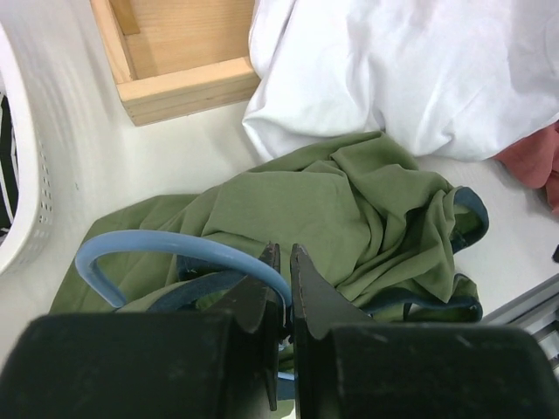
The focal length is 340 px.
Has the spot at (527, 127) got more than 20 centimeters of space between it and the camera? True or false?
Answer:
true
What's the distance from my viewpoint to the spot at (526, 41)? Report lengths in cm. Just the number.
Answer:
28.0
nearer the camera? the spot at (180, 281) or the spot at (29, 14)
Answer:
spot at (180, 281)
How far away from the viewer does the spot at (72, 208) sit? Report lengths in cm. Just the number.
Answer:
30.3
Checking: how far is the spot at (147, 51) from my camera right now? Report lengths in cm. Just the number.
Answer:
33.7
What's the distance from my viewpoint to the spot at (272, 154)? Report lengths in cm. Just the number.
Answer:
29.9
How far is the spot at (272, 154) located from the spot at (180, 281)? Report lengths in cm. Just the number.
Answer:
13.2
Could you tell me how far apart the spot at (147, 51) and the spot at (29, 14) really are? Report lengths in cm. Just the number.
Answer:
11.6
